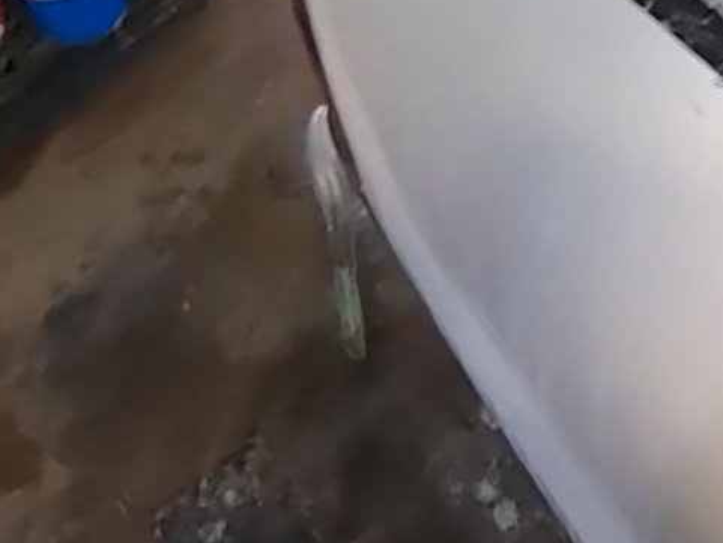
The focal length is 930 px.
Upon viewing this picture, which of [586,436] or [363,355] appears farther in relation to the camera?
[363,355]

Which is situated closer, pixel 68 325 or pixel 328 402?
pixel 328 402

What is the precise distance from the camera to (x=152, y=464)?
177.6 centimetres

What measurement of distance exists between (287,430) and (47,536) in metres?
0.451

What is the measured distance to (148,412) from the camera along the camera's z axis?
6.068ft

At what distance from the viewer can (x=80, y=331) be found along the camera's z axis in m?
2.019

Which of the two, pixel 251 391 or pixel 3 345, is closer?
pixel 251 391

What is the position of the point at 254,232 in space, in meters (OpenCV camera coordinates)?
(-0.229, -0.087, 2.039)

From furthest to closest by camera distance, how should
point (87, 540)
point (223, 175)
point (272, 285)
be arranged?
point (223, 175)
point (272, 285)
point (87, 540)

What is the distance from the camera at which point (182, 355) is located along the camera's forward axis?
1.928 meters

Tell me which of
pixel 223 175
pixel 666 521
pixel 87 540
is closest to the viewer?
pixel 666 521

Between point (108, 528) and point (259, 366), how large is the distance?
1.263 ft

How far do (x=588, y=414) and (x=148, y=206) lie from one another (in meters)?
1.666

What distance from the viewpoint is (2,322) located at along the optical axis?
2101 mm

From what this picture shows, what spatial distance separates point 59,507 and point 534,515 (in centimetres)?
84.8

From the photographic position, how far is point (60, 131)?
2.221 metres

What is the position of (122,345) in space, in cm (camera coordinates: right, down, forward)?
(-48.9, 14.8, 198.1)

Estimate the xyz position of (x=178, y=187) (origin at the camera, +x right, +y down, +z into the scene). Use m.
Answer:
(-0.408, -0.192, 2.109)

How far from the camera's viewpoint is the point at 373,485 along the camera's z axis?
1.702 metres

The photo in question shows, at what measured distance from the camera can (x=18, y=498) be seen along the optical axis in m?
1.787

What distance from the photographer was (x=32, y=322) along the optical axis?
2046mm

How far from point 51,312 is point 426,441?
87.0 cm

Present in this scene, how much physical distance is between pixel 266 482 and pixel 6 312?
1.062m
